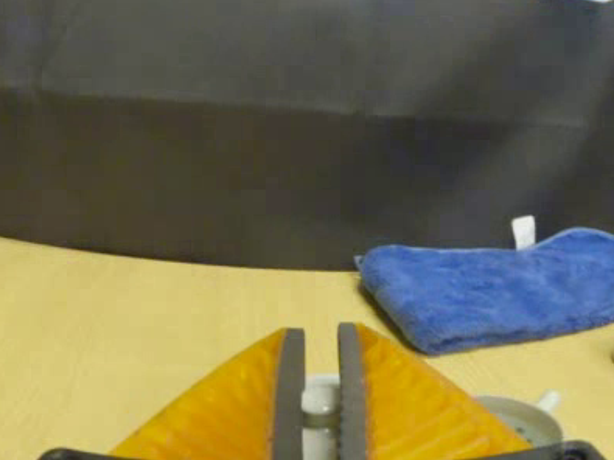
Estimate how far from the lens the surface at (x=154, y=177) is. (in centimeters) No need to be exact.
48cm
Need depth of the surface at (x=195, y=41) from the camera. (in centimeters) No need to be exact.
44cm
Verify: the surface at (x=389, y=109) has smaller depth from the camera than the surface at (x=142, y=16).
No
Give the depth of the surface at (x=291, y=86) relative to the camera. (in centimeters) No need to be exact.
47cm
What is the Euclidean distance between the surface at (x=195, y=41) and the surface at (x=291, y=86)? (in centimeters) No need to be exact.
11cm
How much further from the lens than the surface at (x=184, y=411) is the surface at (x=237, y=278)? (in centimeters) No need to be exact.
39cm
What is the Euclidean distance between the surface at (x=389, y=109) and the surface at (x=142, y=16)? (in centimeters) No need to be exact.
28cm
